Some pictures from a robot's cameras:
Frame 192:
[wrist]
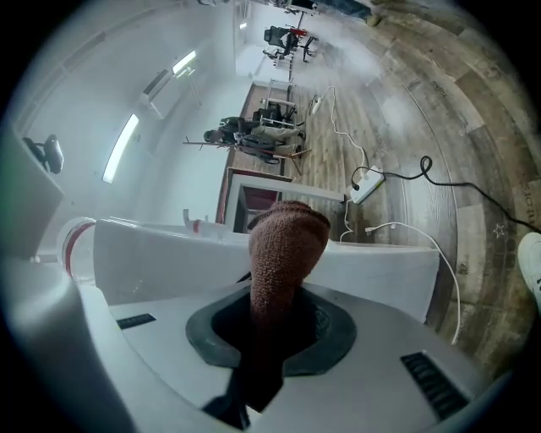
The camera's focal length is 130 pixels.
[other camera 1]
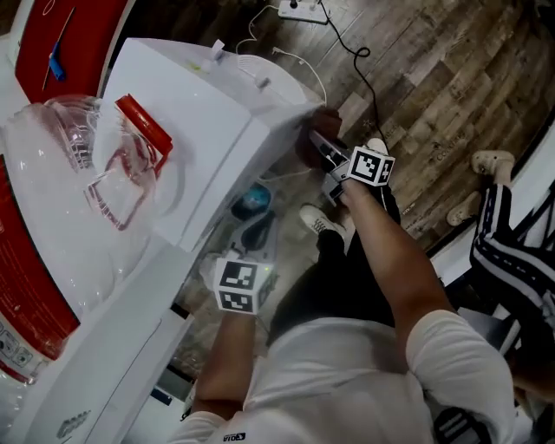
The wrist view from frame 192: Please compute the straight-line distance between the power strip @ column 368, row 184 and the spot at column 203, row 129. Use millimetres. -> 3702
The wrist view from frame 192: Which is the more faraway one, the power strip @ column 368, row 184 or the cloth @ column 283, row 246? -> power strip
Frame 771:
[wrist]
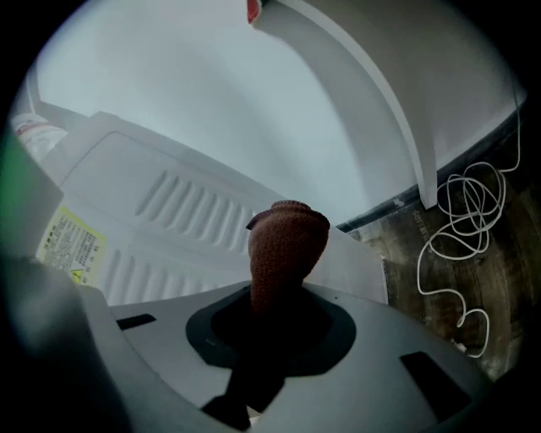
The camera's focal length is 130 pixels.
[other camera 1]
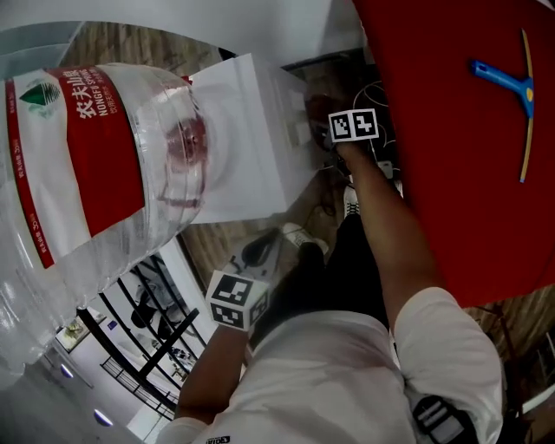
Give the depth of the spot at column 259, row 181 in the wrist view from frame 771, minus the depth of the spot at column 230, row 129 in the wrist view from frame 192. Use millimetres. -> -1089
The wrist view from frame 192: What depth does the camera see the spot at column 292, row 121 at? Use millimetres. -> 2453
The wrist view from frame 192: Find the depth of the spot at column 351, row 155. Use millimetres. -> 725
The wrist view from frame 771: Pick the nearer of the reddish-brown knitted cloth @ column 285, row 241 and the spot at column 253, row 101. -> reddish-brown knitted cloth @ column 285, row 241
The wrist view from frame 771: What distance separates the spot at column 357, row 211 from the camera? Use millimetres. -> 462
